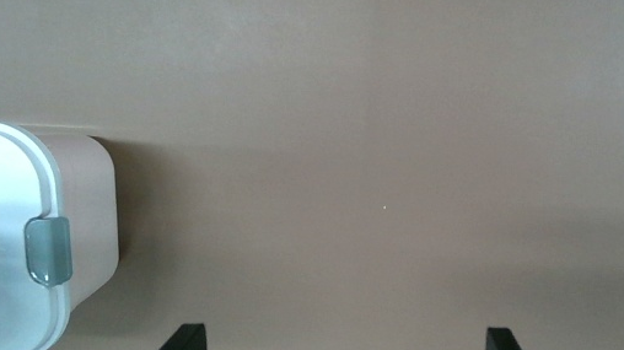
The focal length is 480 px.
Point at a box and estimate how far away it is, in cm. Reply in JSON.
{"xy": [54, 240], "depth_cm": 43.8}
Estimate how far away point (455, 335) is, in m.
0.596
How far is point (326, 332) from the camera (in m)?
0.603
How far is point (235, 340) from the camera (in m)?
0.609
